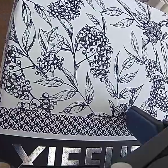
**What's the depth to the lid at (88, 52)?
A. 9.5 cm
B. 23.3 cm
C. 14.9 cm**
C. 14.9 cm

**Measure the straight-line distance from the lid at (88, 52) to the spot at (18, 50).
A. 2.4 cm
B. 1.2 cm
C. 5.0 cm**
C. 5.0 cm

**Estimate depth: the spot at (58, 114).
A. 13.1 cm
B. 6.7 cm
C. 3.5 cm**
A. 13.1 cm

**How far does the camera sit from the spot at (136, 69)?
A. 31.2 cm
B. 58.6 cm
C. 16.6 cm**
C. 16.6 cm

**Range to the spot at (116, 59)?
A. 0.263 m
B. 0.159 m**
B. 0.159 m

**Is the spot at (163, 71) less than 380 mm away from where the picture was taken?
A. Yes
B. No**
A. Yes

